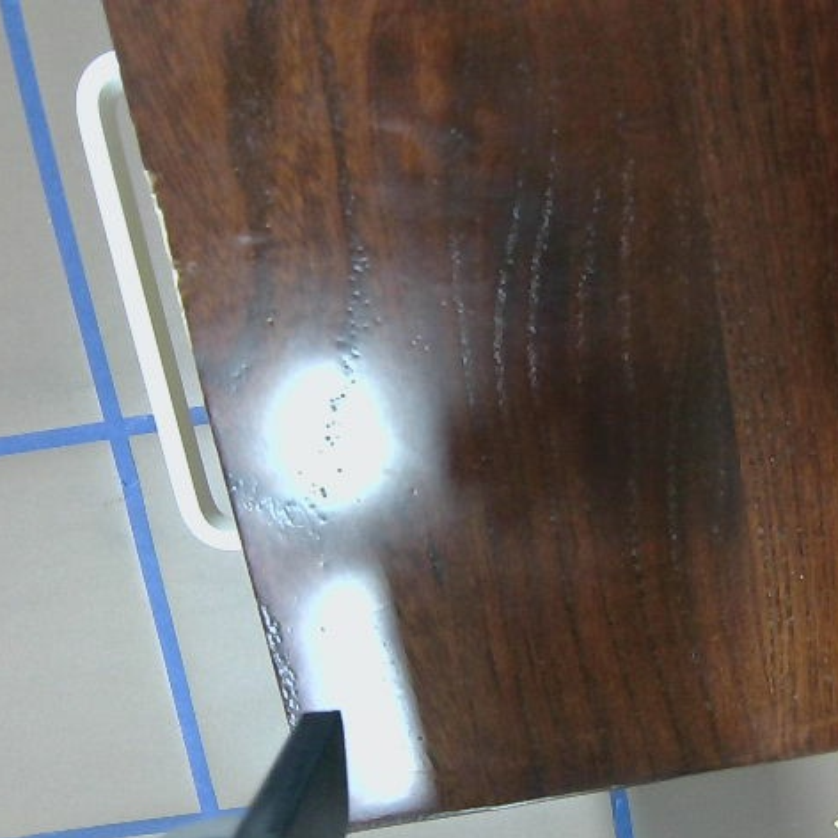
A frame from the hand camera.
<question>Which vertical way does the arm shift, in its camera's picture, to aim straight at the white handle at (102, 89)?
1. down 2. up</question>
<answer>2.</answer>
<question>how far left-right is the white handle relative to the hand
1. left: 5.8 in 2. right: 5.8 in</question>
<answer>1.</answer>
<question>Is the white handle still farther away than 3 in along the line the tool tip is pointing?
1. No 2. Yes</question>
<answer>2.</answer>
